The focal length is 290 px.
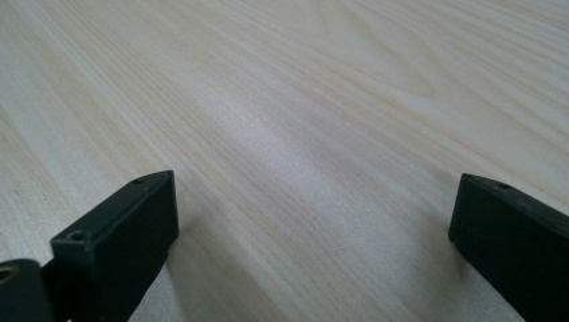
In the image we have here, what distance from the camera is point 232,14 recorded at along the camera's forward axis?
0.490 feet

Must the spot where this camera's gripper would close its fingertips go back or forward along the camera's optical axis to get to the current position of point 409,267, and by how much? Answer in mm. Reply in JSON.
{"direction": "back", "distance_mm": 20}

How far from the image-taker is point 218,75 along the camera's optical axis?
130 mm

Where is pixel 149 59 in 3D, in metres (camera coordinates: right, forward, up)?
(-0.063, 0.135, 0.047)

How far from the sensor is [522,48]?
13.6 cm

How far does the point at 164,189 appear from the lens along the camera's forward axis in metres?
0.073

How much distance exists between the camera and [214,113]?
12.1cm

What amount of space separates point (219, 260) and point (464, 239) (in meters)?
0.074

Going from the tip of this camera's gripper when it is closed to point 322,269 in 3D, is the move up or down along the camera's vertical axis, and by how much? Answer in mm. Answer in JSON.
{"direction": "down", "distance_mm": 28}

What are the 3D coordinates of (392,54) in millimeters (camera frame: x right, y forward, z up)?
(51, 135, 50)

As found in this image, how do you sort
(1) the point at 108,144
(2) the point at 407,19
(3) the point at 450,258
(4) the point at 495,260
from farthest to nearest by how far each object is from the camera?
(2) the point at 407,19, (1) the point at 108,144, (3) the point at 450,258, (4) the point at 495,260

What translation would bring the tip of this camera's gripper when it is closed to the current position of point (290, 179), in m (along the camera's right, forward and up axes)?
(-0.006, -0.005, 0.000)

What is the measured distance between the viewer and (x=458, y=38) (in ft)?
0.459

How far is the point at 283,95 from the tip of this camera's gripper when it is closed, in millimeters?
38

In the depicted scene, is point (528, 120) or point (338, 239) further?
point (528, 120)

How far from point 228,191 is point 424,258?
6.9 cm

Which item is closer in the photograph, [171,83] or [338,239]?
[338,239]

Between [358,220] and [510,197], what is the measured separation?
44 mm

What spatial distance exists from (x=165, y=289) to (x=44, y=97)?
10.1cm

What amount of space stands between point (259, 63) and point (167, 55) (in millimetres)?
44

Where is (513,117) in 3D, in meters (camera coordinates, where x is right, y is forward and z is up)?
(0.094, 0.119, 0.018)

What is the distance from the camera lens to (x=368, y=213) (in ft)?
0.331

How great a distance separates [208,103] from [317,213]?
0.212 ft

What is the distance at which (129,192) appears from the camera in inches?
2.55

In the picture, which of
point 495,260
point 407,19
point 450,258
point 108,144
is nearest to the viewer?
point 495,260

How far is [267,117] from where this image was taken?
120 millimetres

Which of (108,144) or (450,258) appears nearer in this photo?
(450,258)
